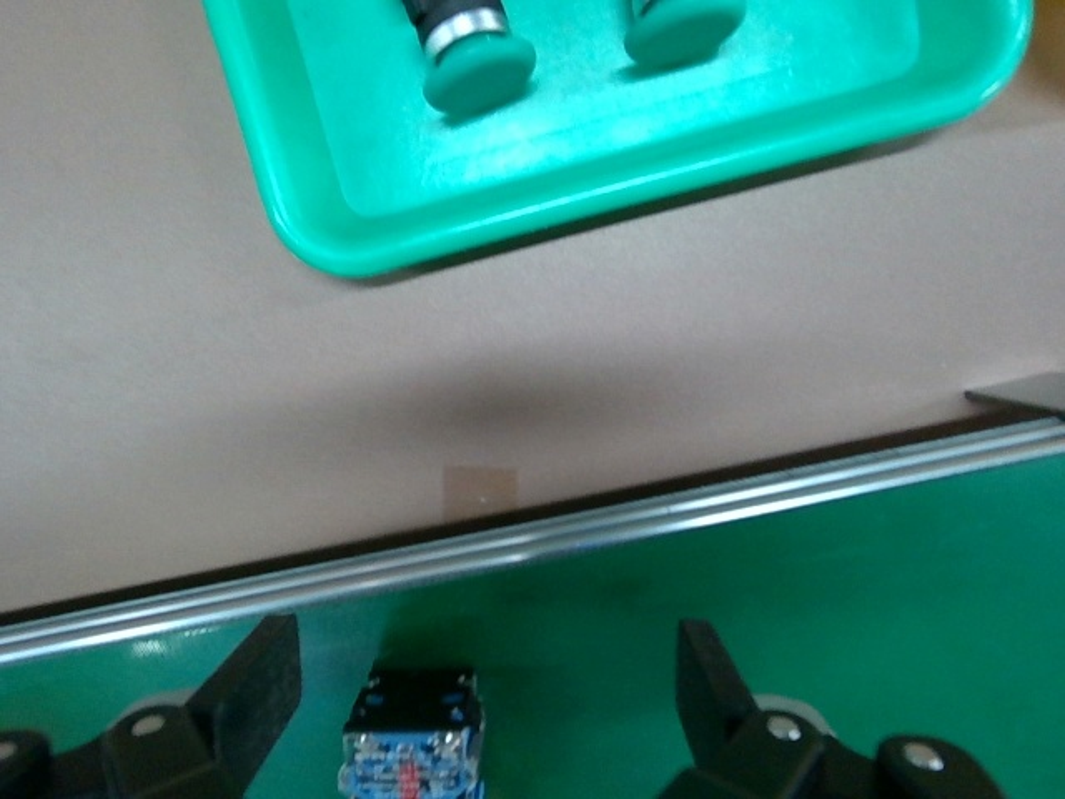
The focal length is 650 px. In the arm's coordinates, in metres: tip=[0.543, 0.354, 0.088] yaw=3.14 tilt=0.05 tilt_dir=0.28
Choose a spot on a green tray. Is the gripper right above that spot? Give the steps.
Green tray: at (375, 187)
Spot straight below the gripper: (503, 596)
Gap right in the picture ~ -0.051 m
Gap up in the picture ~ 0.129 m
Picture right, in the arm's axes = (cos(yaw), sin(yaw)) = (cos(3.14), sin(3.14)) = (-1.000, 0.002)
Picture up, in the arm's axes = (-sin(yaw), cos(yaw)) = (-0.002, -1.000)
Move = gap right * picture right + gap up * picture up = -0.051 * (-1.000, 0.002) + 0.129 * (-0.002, -1.000) = (0.051, -0.129) m
Target = tip + move = (0.543, 0.354) + (0.051, -0.129) = (0.594, 0.225) m
Length of the move = sqrt(0.051**2 + (-0.129)**2) = 0.139 m
Lined up (within 0.02 m)? 0.139 >= 0.02, so no
